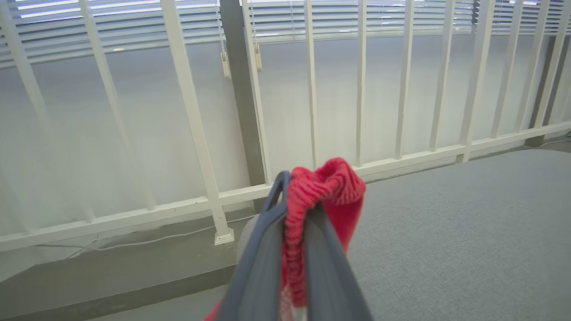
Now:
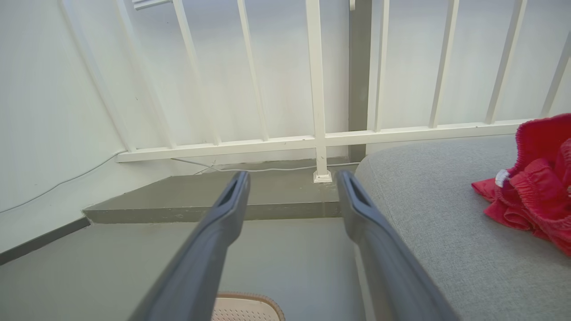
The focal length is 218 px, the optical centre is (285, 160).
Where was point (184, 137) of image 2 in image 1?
[53, 212]
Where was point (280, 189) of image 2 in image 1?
[176, 261]
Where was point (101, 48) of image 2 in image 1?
out of view
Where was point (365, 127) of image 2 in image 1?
[263, 180]
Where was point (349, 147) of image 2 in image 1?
[249, 200]
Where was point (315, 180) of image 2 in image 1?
[216, 242]
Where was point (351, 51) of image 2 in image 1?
[238, 111]
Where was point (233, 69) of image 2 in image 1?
[113, 131]
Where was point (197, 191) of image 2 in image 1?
[69, 282]
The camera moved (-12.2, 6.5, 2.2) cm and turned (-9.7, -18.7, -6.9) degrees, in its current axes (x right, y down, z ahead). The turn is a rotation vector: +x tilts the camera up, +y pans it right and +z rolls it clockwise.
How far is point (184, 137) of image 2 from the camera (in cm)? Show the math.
Same point in image 1: (53, 212)
Lens distortion: too large to triangulate
Depth ≈ 107.3 cm
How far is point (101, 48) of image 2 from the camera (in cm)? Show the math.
Same point in image 1: out of view, so can't triangulate
Depth ≈ 74.8 cm
